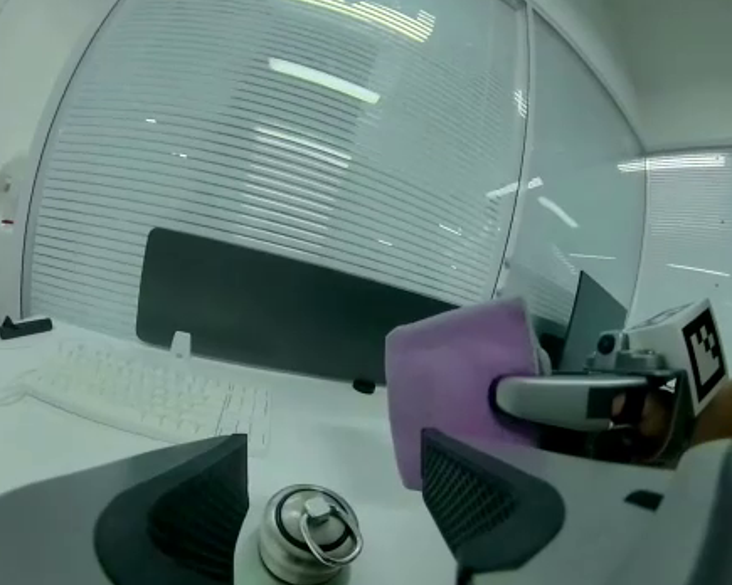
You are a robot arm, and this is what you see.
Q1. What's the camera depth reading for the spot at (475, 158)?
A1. approximately 66.4 centimetres

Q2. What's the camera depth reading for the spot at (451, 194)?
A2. approximately 65.1 centimetres

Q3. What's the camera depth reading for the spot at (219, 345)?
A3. approximately 47.0 centimetres

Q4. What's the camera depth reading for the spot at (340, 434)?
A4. approximately 38.1 centimetres

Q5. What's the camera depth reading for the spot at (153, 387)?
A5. approximately 27.7 centimetres

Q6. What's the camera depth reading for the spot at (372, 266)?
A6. approximately 60.3 centimetres

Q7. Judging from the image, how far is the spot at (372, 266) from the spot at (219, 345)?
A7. approximately 38.7 centimetres

